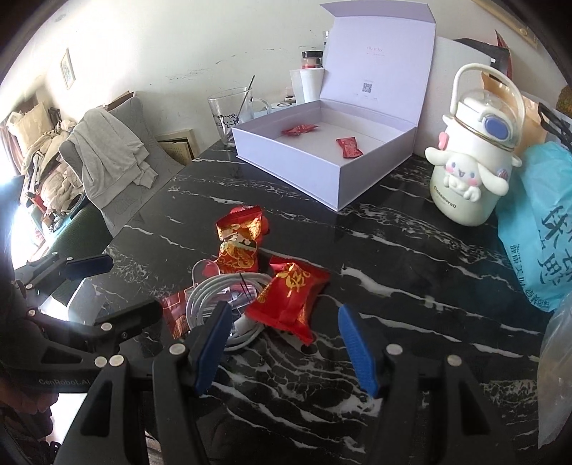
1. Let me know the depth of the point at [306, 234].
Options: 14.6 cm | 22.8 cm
22.8 cm
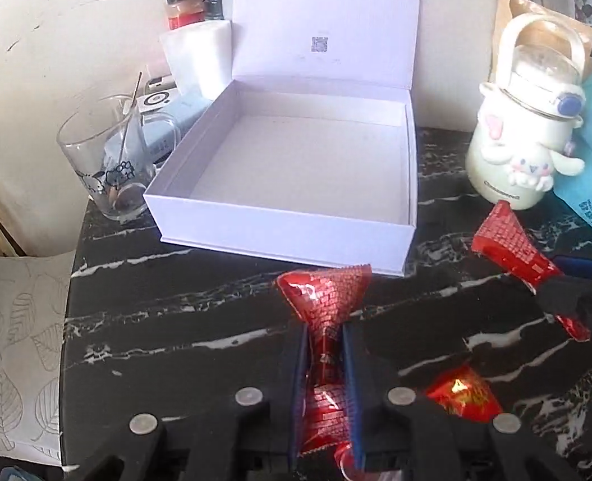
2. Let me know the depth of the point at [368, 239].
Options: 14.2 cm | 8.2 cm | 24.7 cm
24.7 cm
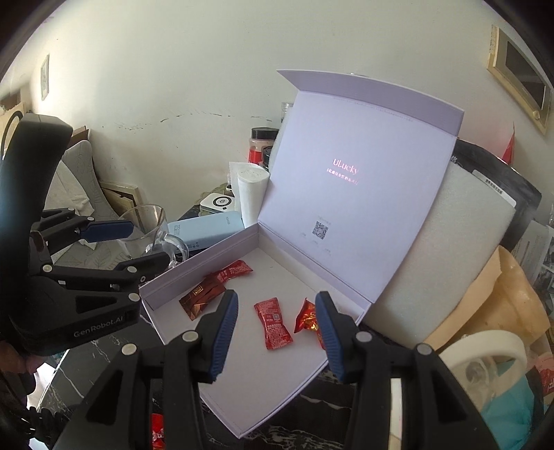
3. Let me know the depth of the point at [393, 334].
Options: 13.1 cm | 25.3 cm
25.3 cm
